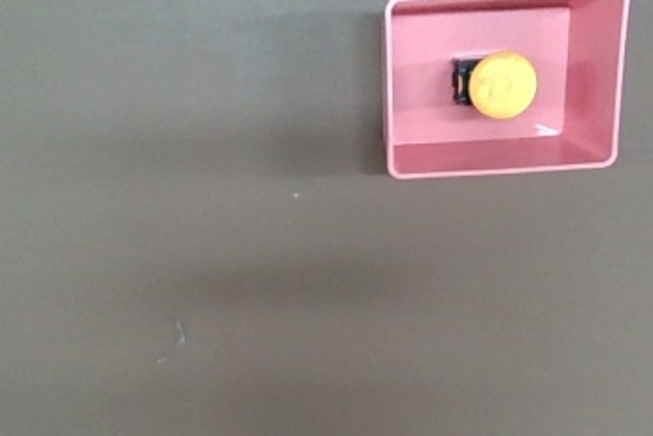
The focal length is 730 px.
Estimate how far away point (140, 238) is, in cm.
53.4
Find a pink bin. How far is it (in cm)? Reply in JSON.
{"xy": [502, 155], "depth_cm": 48.2}
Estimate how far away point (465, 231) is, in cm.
53.9
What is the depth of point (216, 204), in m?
0.528
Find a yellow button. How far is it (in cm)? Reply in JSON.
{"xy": [502, 85], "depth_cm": 42.6}
